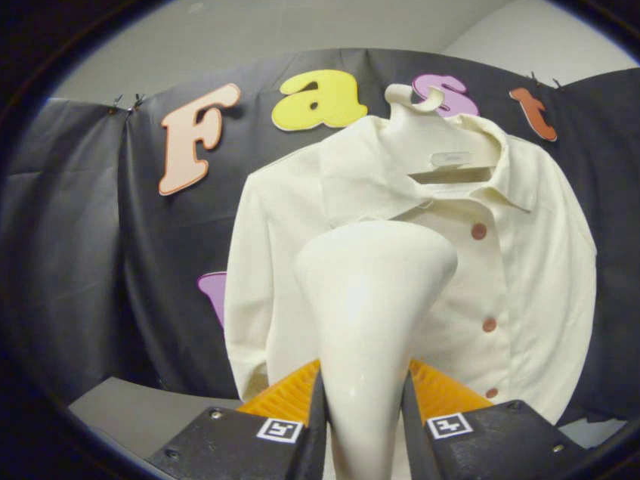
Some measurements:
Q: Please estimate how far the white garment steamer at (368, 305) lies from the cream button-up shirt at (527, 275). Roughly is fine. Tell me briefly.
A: Just about 19 centimeters.
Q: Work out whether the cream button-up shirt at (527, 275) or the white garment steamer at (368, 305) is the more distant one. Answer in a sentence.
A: The cream button-up shirt is deeper.
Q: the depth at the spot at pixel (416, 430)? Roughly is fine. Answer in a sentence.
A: That's 6 centimeters.
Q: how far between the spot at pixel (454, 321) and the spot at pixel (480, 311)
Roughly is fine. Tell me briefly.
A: ~3 centimeters
